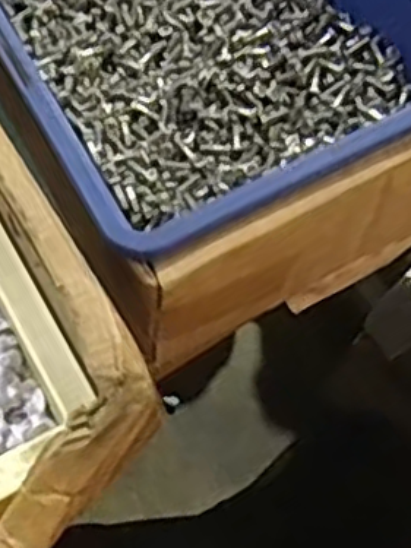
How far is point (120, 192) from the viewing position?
0.778 ft

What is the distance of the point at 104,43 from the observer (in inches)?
10.56

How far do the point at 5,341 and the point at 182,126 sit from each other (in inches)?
3.26

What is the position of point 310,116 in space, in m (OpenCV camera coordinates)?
(0.031, -0.048, 0.264)

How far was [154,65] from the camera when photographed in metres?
0.27

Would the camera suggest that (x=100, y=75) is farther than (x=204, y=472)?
No

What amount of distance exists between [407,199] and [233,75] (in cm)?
6.5

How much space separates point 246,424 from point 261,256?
0.82 m

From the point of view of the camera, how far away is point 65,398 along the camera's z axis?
0.23 m

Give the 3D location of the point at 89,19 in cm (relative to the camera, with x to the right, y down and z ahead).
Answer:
(-3.6, -8.0, 27.1)

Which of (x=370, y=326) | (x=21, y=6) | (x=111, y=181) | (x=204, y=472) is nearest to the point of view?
(x=111, y=181)

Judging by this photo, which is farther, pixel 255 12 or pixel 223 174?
pixel 255 12

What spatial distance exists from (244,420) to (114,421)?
82.9 cm

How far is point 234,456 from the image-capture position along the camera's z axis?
39.85 inches

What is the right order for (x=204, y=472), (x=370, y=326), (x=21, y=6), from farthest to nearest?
(x=204, y=472) > (x=370, y=326) > (x=21, y=6)

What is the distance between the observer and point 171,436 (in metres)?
1.01

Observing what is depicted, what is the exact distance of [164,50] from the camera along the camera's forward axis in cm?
27.6

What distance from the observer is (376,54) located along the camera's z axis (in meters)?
0.27

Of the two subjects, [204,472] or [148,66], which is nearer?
[148,66]

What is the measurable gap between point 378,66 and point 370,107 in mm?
14

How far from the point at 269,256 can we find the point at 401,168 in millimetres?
44

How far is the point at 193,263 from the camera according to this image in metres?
0.22

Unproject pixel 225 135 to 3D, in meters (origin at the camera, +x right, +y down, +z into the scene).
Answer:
(0.006, -0.042, 0.261)
